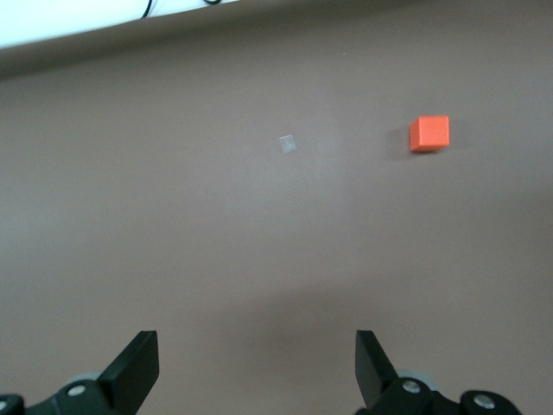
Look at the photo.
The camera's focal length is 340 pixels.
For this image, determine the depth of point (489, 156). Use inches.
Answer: It's 23.3 in away.
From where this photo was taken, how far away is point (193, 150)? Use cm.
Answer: 62.1 cm, roughly.
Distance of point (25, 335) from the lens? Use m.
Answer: Roughly 0.638 m.
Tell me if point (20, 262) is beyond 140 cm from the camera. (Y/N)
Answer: N
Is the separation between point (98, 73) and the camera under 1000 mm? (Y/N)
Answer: Y
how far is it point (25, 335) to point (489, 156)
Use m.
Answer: The distance is about 0.928 m.
